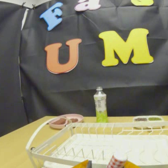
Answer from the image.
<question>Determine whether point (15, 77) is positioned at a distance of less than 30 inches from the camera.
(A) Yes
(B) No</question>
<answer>(B)</answer>
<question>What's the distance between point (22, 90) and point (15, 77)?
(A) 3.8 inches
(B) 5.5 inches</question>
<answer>(B)</answer>
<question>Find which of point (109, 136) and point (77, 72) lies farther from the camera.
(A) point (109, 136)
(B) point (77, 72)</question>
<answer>(B)</answer>
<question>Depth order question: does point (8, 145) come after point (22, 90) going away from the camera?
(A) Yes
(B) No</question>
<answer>(B)</answer>
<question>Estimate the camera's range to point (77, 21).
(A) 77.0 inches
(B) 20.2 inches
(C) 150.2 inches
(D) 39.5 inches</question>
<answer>(D)</answer>
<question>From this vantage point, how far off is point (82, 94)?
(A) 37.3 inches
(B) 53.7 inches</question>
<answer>(A)</answer>
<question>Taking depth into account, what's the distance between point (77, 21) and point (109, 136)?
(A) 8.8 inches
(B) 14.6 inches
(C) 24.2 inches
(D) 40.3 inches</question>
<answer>(D)</answer>
